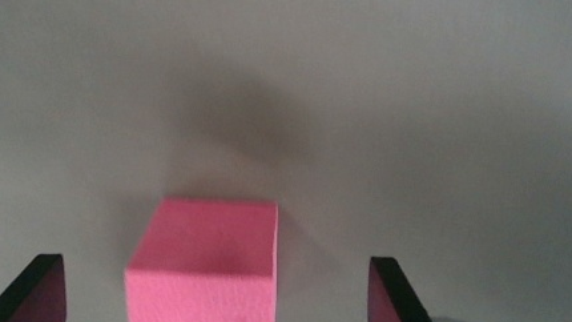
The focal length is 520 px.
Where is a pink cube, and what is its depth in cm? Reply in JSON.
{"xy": [205, 296], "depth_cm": 20.5}
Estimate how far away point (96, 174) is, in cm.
26.2
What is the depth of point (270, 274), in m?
0.204
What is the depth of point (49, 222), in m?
0.273
